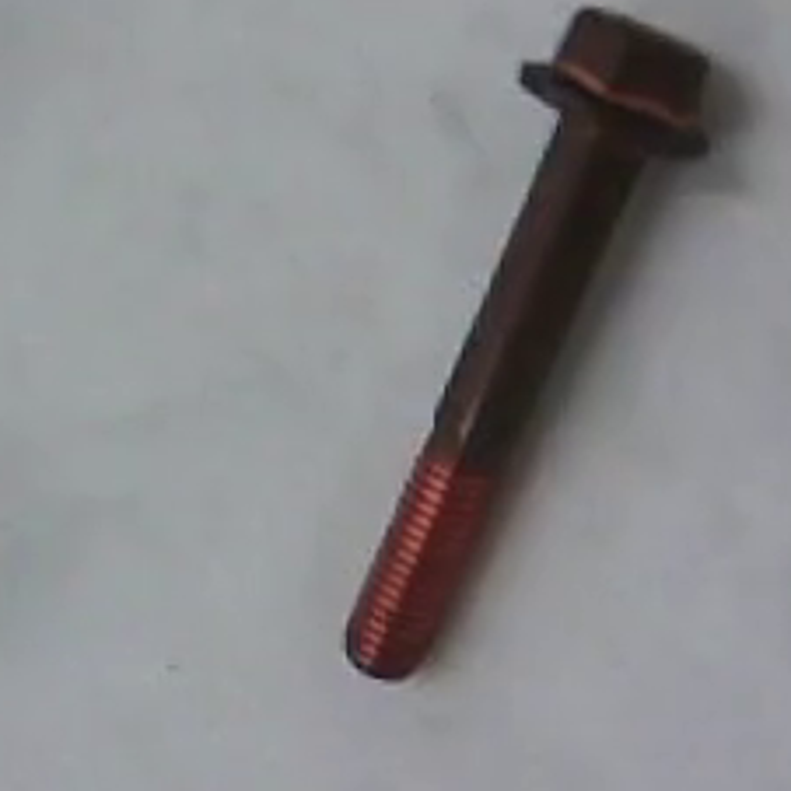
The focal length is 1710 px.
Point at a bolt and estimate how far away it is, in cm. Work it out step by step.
Location: (516, 348)
Edge pixels: (461, 598), (640, 27)
Size in pixels = sqrt((640 - 461)^2 + (598 - 27)^2) = 598 px
True size: about 6.3 cm
Distance from the camera = focal length * true size / size in pixels = 1710 * 6.3 / 598 = 18.0 cm
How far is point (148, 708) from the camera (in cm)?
21.0
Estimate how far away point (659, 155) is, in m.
0.17
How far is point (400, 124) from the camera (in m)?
0.19
